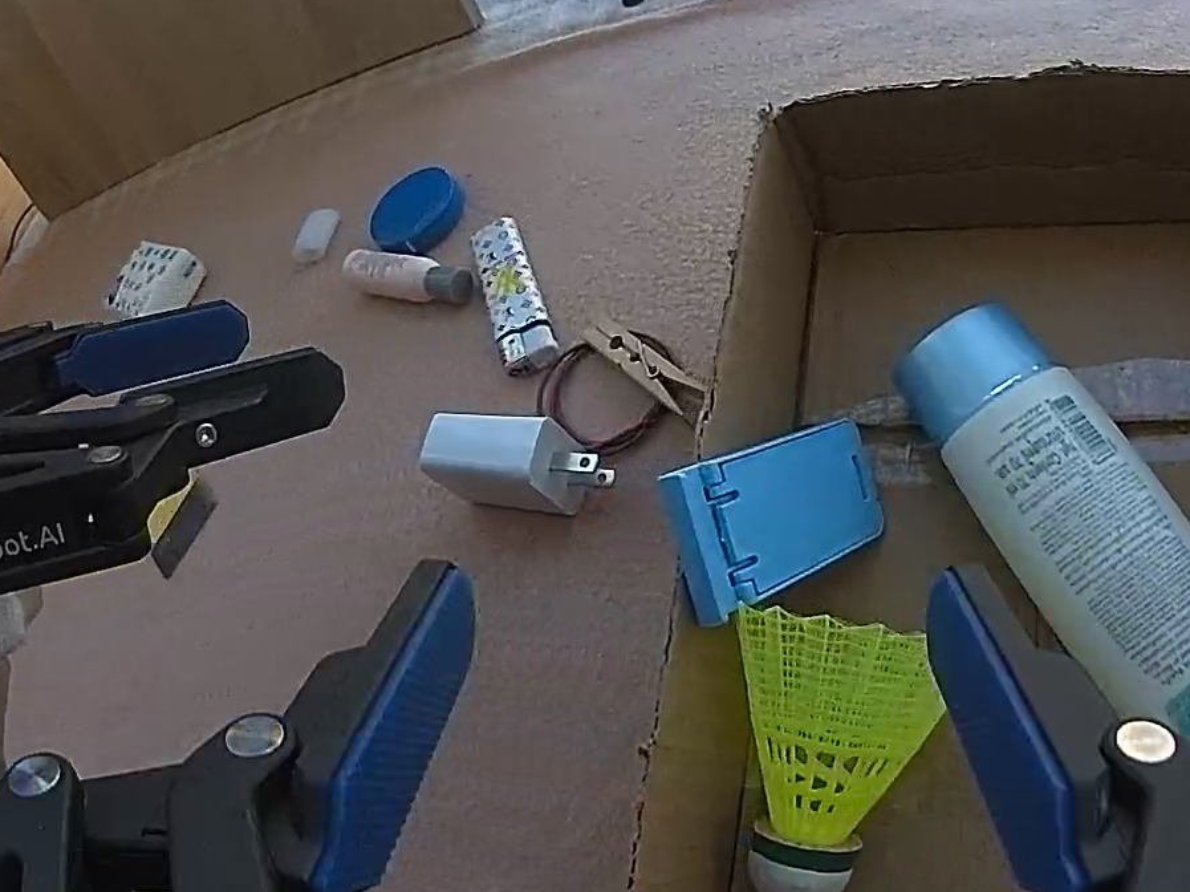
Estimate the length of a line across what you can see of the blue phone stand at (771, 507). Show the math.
True size ≈ 3.7 cm
Opposite edges: (751, 446), (796, 582)
Apparent size = √((796 − 751)² + (582 − 446)²) = 143 px
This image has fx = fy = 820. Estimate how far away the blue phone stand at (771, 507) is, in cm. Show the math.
Distance from the camera = focal length × true size / apparent size = 820 × 3.7 / 143 = 21.2 cm
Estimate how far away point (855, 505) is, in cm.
22.7
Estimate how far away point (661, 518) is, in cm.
26.5
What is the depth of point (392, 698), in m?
0.081
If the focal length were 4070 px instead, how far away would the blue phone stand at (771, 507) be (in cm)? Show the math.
Distance from the camera = focal length × true size / apparent size = 4070 × 3.7 / 143 = 105.3 cm
